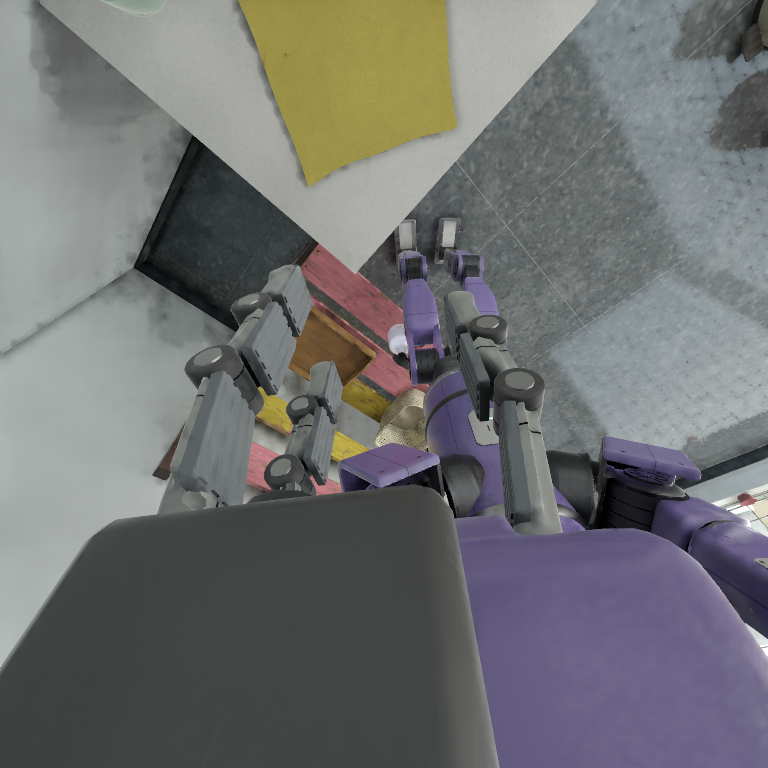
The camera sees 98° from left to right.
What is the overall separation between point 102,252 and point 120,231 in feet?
0.327

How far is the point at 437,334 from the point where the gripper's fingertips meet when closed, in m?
0.828

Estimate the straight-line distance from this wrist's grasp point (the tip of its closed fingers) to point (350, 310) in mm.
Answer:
1252

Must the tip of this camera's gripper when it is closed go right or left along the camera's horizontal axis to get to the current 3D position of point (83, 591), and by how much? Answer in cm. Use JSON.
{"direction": "left", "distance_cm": 2.1}

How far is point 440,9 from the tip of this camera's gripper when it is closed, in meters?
0.630

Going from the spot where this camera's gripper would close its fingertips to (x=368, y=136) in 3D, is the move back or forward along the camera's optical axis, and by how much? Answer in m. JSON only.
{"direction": "forward", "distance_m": 0.429}

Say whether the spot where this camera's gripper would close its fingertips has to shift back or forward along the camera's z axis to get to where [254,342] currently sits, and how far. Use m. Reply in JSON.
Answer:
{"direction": "back", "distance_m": 0.053}

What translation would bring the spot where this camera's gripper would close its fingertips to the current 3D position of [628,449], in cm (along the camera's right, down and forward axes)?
(37.5, 11.9, 35.6)

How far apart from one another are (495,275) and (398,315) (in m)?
0.646

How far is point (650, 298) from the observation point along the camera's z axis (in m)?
1.772

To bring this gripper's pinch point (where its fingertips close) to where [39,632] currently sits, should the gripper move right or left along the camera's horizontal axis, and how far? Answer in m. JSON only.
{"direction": "left", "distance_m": 0.023}

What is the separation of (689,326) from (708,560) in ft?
6.881

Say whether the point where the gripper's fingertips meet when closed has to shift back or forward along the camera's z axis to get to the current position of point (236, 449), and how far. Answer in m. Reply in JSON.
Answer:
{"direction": "back", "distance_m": 0.070}

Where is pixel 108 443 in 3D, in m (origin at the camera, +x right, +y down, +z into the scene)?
(-0.896, 0.193, 1.080)

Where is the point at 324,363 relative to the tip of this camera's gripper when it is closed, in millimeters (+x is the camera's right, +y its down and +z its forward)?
(-32, 7, 26)

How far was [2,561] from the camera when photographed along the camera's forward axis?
31.10 inches

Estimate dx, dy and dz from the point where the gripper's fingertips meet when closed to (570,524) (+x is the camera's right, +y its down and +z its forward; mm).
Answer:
(262, 215, 313)

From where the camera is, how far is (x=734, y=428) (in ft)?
8.020

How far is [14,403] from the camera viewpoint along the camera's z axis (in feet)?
3.192

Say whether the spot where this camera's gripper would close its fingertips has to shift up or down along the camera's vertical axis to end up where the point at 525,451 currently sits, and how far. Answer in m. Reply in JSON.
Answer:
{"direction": "down", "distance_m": 0.035}
